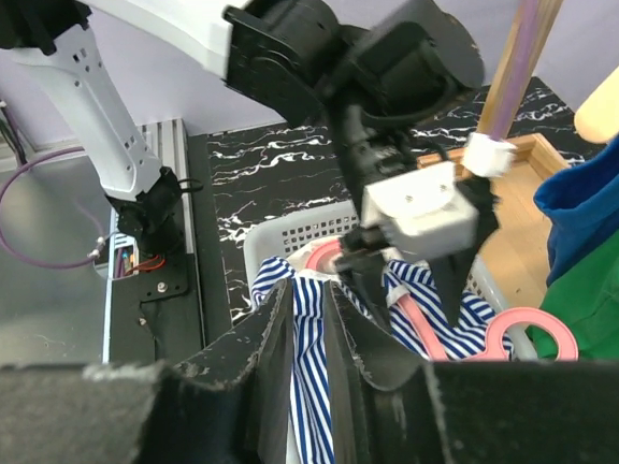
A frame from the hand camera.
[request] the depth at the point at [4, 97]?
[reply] Roughly 726 millimeters.
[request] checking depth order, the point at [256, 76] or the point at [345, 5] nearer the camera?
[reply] Going with the point at [256, 76].
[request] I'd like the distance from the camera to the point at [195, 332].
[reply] Its depth is about 557 millimeters.
